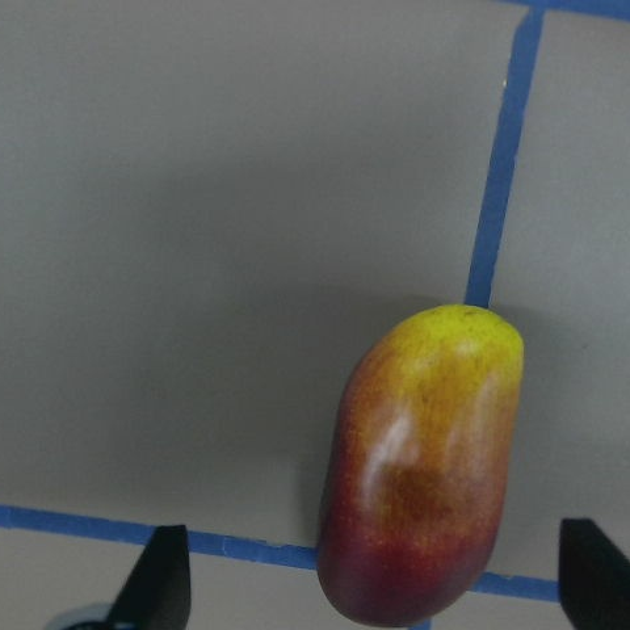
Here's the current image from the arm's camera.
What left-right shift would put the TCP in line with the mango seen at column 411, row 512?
Right 1.6 cm.

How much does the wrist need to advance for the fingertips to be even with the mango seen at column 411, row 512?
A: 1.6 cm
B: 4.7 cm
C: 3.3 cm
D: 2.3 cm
C

